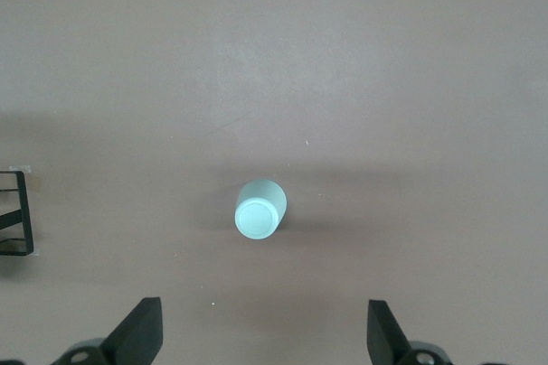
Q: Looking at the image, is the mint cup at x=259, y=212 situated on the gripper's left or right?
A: Left
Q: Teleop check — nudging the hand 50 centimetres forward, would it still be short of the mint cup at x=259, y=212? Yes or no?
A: No
